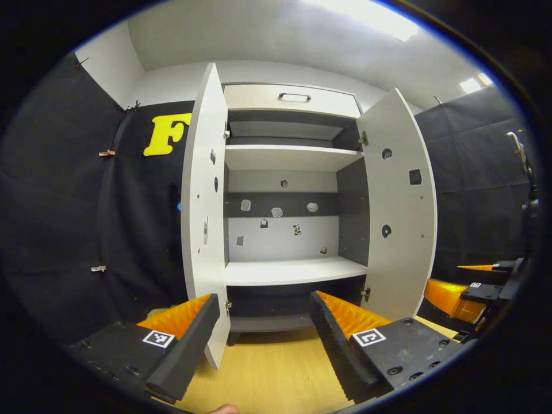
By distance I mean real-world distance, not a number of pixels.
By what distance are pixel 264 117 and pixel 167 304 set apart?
3.894 feet

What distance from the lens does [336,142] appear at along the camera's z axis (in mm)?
772

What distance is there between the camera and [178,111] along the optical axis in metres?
0.854

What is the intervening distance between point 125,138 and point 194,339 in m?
1.215

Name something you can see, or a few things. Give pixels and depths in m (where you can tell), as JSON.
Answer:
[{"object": "white shelves", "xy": [292, 270], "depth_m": 0.627}, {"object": "shoe cabinet", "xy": [292, 218], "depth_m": 0.822}, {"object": "wood floor", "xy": [270, 368]}]

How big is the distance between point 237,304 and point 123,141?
1.184 meters

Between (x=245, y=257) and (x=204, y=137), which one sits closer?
(x=204, y=137)

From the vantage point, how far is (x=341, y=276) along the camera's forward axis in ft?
1.783

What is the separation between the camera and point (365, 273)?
0.553 meters

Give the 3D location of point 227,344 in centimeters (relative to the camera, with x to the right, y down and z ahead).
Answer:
(-16.8, 59.4, 49.8)

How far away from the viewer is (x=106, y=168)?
67.9 cm

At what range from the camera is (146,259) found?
0.766 metres

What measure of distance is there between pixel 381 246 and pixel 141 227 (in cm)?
105.7

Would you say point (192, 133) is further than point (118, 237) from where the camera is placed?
No

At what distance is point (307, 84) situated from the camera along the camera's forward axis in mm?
1023

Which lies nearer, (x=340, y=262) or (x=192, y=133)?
(x=192, y=133)

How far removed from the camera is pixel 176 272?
2.649ft

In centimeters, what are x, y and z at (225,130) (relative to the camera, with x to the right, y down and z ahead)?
(-15.3, -27.2, 51.5)
